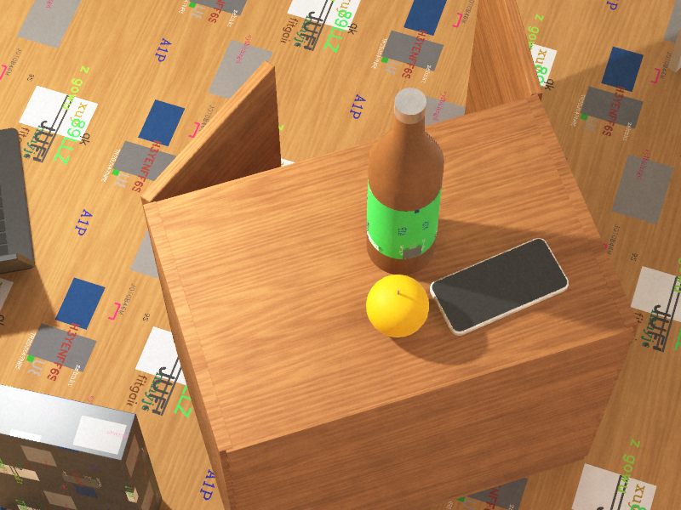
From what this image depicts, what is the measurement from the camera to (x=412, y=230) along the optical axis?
1745mm

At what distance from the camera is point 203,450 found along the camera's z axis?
7.192ft

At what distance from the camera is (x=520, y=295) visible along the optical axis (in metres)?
1.819

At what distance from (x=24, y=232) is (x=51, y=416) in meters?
0.497

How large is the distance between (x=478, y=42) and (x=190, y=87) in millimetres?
463

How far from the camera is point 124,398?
2.225m

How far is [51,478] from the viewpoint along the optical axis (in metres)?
1.990

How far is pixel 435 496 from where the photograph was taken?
212.4cm

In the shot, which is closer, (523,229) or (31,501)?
(523,229)

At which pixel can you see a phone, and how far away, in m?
(499,286), 1.824 m

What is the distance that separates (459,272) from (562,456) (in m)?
0.424

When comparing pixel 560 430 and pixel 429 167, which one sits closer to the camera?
pixel 429 167

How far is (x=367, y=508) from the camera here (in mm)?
2077

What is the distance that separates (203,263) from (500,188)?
13.48 inches

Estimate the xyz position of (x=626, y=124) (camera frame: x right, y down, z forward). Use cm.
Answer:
(40.8, -18.7, 240.9)

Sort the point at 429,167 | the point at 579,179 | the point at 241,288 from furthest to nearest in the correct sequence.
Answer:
the point at 579,179 → the point at 241,288 → the point at 429,167

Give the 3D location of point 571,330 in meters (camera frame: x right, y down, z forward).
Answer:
(0.248, 0.081, 1.810)

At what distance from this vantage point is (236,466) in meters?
1.793
